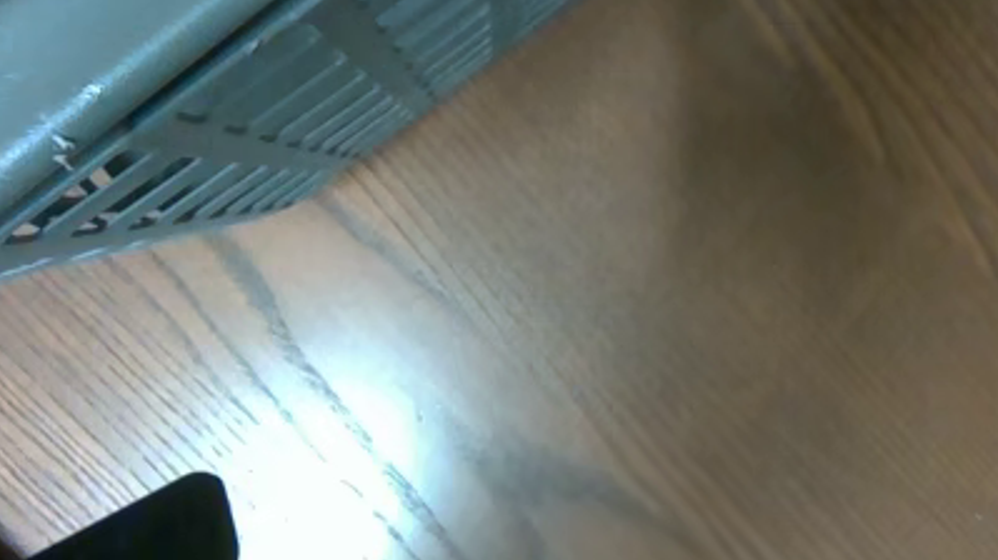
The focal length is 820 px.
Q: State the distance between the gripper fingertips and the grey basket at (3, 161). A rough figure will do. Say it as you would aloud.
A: four inches
